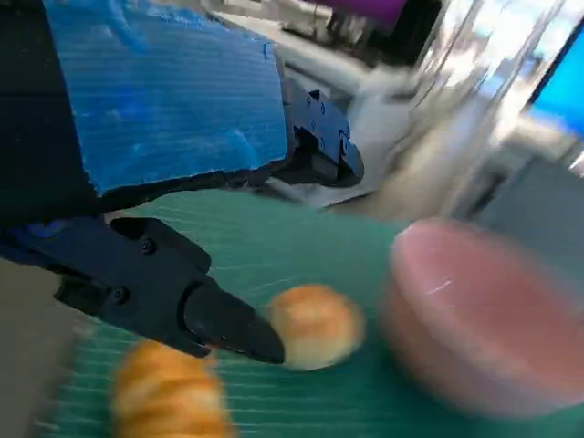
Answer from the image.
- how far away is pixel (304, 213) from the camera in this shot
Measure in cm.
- The camera is separated from pixel (304, 213) by 51.1 cm.
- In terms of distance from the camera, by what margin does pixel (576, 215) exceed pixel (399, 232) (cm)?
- The front-to-back separation from pixel (399, 232) back to pixel (576, 215) is 42.2 cm.
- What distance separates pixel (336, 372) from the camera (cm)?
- The estimated depth of pixel (336, 372) from the camera is 31.0 cm.
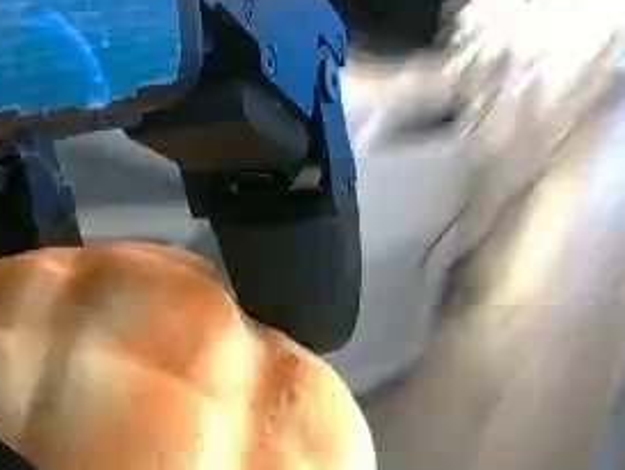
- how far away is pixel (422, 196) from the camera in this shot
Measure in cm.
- The camera is separated from pixel (422, 196) by 212.1 cm.
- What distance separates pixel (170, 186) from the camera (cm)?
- The estimated depth of pixel (170, 186) from the camera is 136.4 cm.
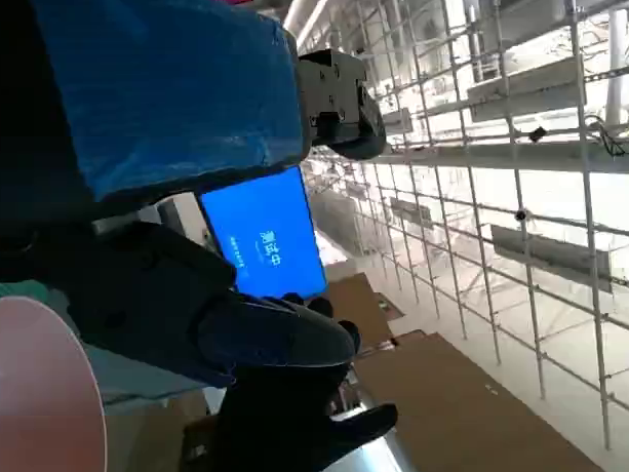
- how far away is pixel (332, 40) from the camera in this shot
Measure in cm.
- The camera is separated from pixel (332, 40) by 516.3 cm.
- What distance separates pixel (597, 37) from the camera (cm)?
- The estimated depth of pixel (597, 37) from the camera is 225.6 cm.
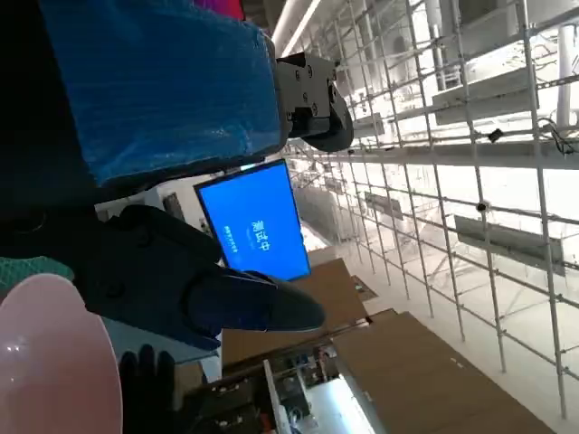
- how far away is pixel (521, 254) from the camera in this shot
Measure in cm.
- The camera is separated from pixel (521, 254) by 294.6 cm.
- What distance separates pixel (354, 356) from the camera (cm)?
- The estimated depth of pixel (354, 356) from the camera is 325.4 cm.
